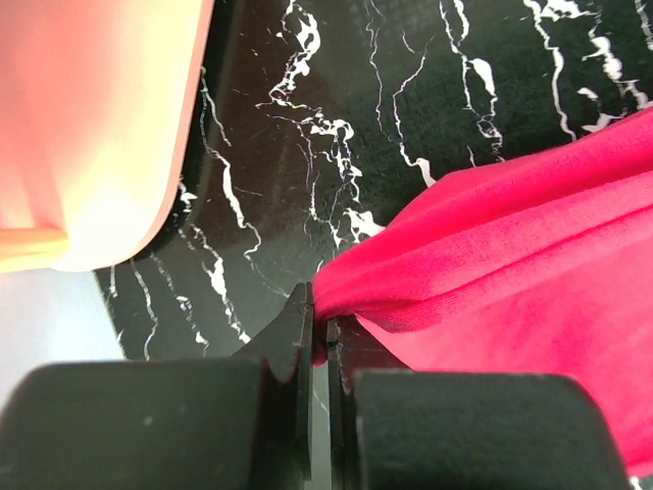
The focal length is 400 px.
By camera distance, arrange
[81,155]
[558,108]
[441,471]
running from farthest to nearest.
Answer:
[81,155], [558,108], [441,471]

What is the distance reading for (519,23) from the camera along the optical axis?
0.832ft

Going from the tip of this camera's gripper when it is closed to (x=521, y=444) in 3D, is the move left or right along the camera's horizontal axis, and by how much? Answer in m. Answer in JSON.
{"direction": "right", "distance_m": 0.017}

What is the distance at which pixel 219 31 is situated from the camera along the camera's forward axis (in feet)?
0.984

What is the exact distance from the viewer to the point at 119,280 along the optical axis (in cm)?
33.6

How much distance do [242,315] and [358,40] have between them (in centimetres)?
22.1

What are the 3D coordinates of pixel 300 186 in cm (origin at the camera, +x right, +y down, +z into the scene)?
(-2.0, -4.6, 29.5)

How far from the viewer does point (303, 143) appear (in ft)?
0.957

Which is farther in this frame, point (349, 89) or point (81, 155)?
point (81, 155)

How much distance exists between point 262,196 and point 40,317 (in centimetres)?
21.4

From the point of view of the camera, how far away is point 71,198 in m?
0.306

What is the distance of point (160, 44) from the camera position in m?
0.281

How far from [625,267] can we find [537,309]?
58mm

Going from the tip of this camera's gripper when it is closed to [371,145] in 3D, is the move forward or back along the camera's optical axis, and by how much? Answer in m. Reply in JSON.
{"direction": "forward", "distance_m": 0.131}

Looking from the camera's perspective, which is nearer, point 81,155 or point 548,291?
point 548,291

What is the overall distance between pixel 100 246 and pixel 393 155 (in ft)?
0.758

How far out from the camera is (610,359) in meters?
0.255

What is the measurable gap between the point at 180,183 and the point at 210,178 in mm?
27

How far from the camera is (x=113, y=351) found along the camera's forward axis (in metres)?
0.342

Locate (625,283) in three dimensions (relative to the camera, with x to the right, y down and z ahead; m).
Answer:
(0.188, 0.022, 0.249)

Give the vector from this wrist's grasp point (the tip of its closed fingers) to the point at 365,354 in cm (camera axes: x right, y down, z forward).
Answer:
(1.0, 0.4, -6.3)

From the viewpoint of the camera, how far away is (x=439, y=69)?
0.267m

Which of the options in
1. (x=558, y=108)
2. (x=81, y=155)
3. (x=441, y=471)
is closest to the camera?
(x=441, y=471)

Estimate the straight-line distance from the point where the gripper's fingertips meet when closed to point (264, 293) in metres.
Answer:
0.166

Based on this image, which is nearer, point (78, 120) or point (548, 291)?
point (548, 291)

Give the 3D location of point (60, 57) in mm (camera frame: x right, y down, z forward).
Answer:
(-205, -146, 301)

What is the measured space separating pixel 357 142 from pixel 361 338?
0.691 ft
